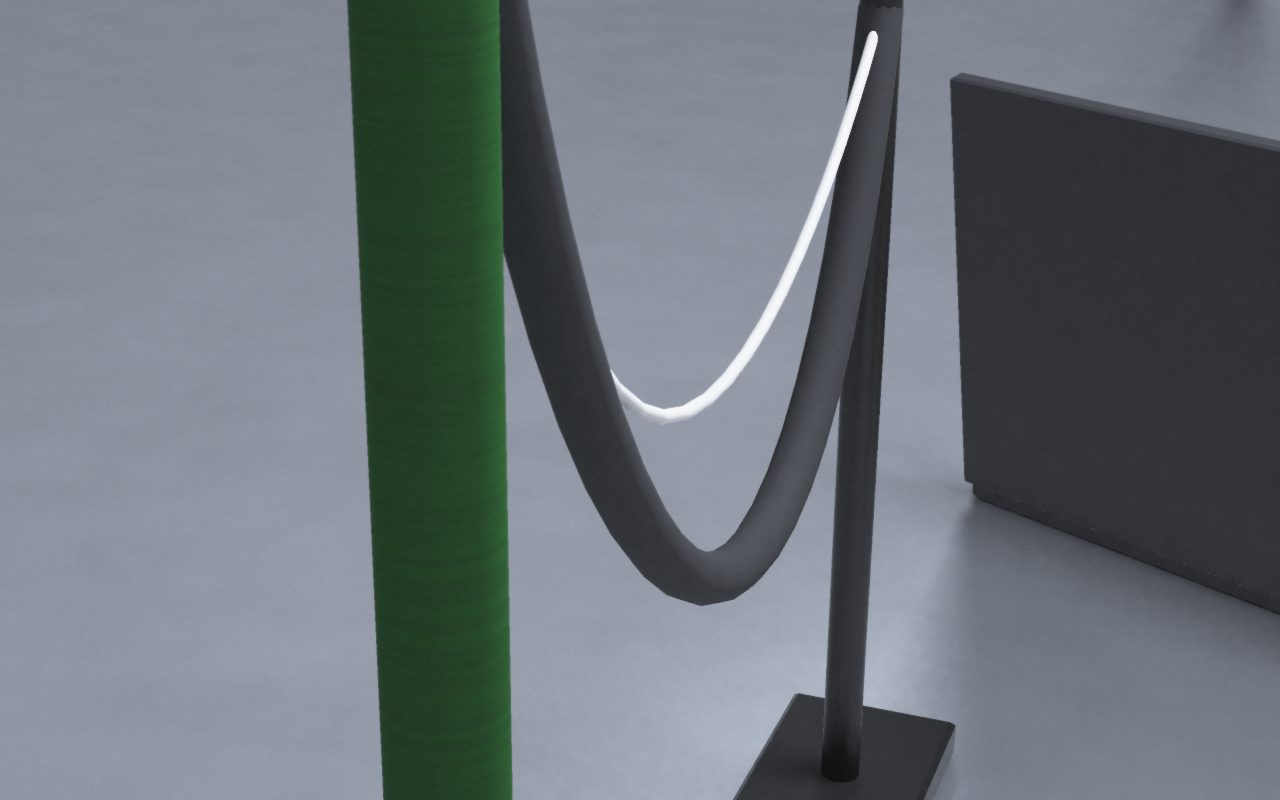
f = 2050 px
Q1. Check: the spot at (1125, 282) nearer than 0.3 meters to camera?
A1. nope

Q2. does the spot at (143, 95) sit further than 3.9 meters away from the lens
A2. nope

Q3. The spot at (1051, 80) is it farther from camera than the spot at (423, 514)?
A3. yep

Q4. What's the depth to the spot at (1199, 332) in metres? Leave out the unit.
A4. 0.814

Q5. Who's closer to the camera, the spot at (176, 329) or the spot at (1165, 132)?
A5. spot at (1165, 132)

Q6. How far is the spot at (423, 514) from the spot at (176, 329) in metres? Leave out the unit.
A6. 0.839

